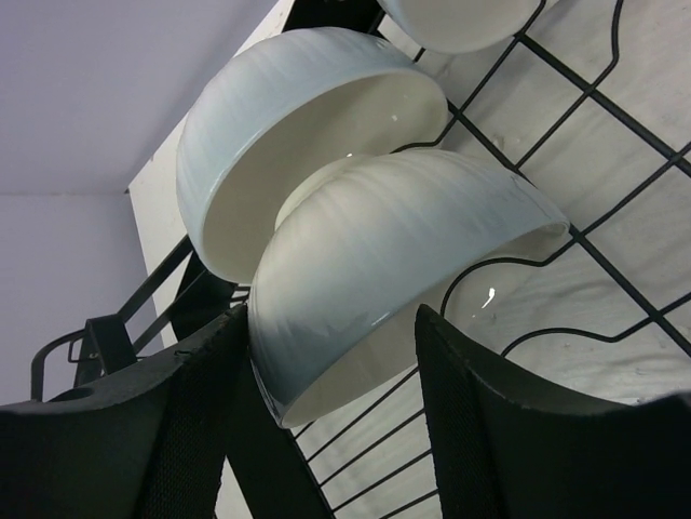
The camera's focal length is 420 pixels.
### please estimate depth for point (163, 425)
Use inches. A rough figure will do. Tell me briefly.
Looking through the camera, point (163, 425) is about 3 inches away.

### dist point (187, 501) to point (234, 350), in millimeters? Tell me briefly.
The real-world distance between point (187, 501) and point (234, 350) is approximately 42 millimeters.

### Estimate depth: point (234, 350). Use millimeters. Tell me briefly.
Along the camera's viewing axis, point (234, 350) is 122 millimeters out.

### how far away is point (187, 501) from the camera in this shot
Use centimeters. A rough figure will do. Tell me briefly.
Along the camera's viewing axis, point (187, 501) is 9 centimeters out.

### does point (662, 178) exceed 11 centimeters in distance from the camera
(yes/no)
yes

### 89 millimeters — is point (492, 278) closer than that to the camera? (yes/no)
no

